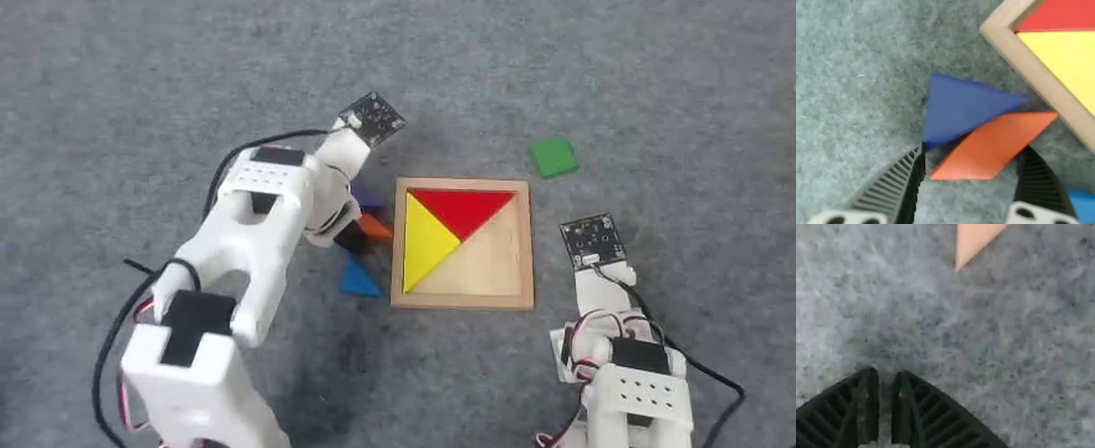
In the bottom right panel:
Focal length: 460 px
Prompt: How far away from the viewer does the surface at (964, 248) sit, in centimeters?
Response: 11.3 cm

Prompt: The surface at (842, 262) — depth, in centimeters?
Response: 11.5 cm

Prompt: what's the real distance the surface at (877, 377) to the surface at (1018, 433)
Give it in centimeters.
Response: 4.3 cm

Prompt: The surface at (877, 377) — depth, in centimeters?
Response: 11.9 cm

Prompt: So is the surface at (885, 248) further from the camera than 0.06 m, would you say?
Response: yes

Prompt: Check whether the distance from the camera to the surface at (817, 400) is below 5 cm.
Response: no

